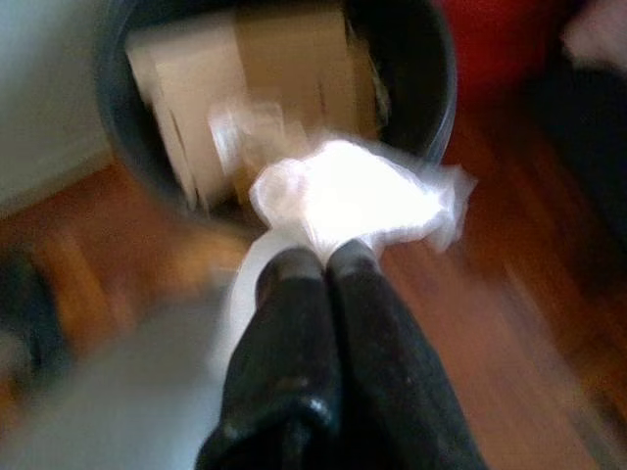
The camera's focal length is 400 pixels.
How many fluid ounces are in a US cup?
8 fluid ounces
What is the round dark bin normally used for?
It is normally used for holding rubbish.
How far from the camera would you say the crumpled white plastic wrapper at [349, 201] is, in millimeters?
105 mm
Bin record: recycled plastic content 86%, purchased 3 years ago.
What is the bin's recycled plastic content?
The bin's recycled plastic content is 86%.
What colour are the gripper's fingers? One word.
Black
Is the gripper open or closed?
The gripper is closed, with its fingertips nearly together.
